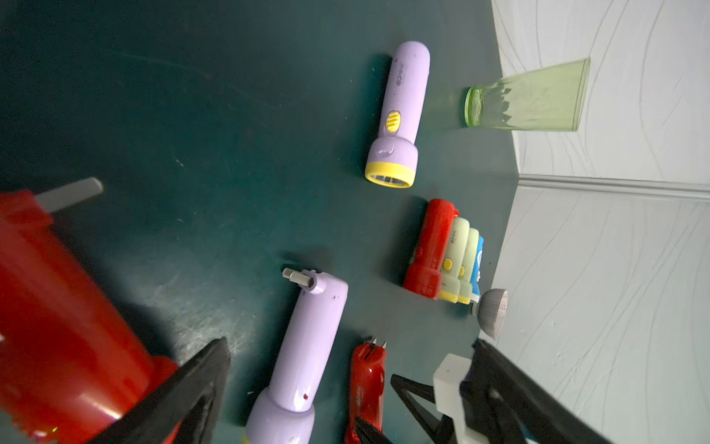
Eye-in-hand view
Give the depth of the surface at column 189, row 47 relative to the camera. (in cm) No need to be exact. 13 centimetres
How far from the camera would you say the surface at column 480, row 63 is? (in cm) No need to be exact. 42 centimetres
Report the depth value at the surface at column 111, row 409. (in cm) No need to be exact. 9 centimetres
